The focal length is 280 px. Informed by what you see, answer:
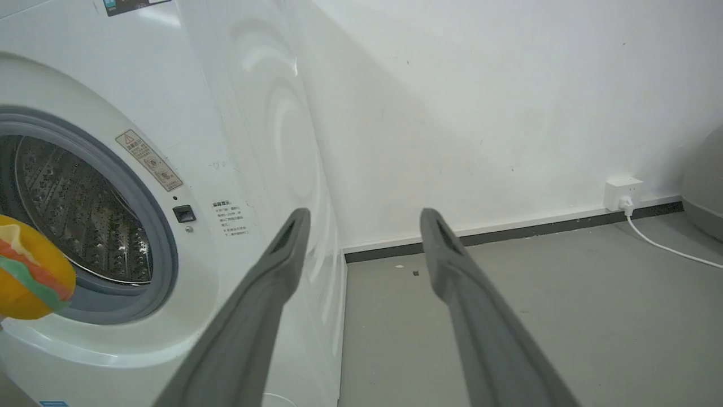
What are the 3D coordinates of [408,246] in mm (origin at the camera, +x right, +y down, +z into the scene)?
(166, 149, 933)

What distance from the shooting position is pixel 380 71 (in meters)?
0.73

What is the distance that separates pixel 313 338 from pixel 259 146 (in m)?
0.31

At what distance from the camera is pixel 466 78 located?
73.5 centimetres

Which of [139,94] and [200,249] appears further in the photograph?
[200,249]

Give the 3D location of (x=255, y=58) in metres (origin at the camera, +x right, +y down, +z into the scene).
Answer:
(-0.149, -0.206, 0.397)

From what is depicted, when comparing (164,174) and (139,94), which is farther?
(164,174)

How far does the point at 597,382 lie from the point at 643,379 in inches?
3.33

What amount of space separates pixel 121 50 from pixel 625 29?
1046 millimetres

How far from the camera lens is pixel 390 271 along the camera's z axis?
0.90m

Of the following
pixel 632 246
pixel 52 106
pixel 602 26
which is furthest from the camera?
pixel 632 246

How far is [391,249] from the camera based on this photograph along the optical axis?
941 millimetres

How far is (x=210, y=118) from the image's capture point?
28.3 centimetres

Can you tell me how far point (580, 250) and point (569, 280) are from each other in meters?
0.15

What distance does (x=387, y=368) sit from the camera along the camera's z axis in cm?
61.8

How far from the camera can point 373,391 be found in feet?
1.90

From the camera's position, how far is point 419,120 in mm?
779

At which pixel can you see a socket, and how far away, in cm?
[620, 192], 82.0 cm
